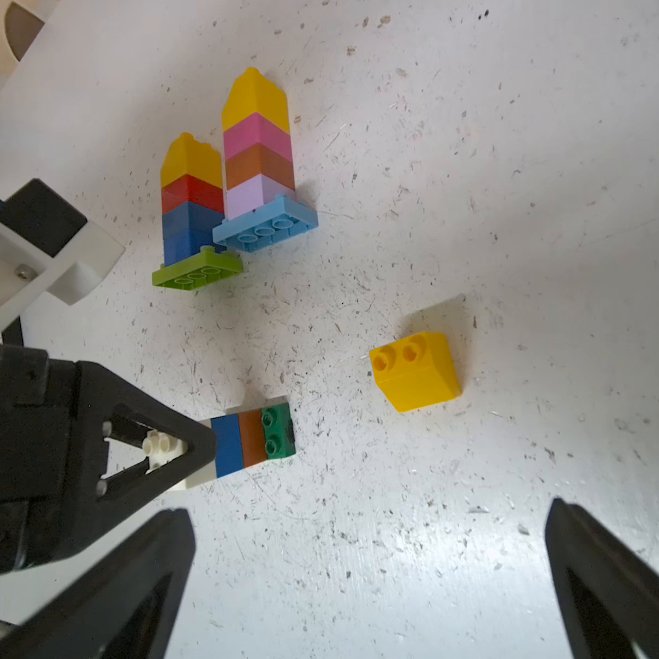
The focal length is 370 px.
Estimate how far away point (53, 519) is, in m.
0.13
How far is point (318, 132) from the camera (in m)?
0.25
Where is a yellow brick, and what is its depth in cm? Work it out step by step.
Location: (414, 372)
Edges: (404, 338), (424, 406)
Apparent size = √((424 - 404)² + (406 - 338)²) = 71 px
True size ≈ 3.5 cm
Depth = focal length × true size / apparent size = 370 × 3.5 / 71 = 18.2 cm
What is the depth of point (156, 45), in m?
0.36
